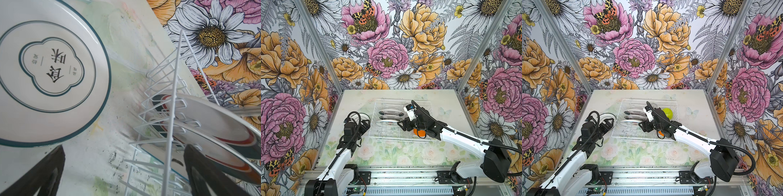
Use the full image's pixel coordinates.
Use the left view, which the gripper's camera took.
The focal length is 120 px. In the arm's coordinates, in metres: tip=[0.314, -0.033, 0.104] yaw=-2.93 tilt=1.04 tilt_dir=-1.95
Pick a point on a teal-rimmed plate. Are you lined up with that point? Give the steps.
Teal-rimmed plate: at (31, 63)
Where the gripper would land, going straight down: (71, 143)
Gap right in the picture ≈ -0.062 m
Gap up in the picture ≈ 0.087 m
Picture right, in the arm's axes = (cos(yaw), sin(yaw)) = (cos(-2.93), sin(-2.93)) = (-0.978, -0.210)
Picture up, in the arm's axes = (-sin(yaw), cos(yaw)) = (0.210, -0.978)
Move = gap right × picture right + gap up × picture up = -0.062 × (-0.978, -0.210) + 0.087 × (0.210, -0.978) = (0.079, -0.072) m
Target = tip + move = (0.314, -0.033) + (0.079, -0.072) = (0.393, -0.105) m
Length of the move = √(0.079² + (-0.072)²) = 0.107 m
Lined up (within 0.02 m)? 0.107 ≥ 0.02, so no
